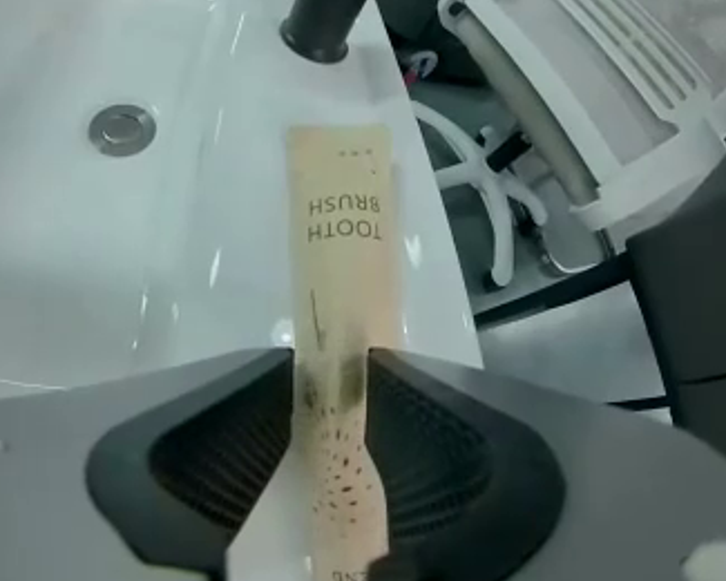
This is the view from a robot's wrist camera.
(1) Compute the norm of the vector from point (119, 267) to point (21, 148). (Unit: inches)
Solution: Taking depth into account, point (119, 267) and point (21, 148) are 5.5 inches apart.
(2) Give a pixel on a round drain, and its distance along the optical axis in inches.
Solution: (123, 128), 8.6 inches
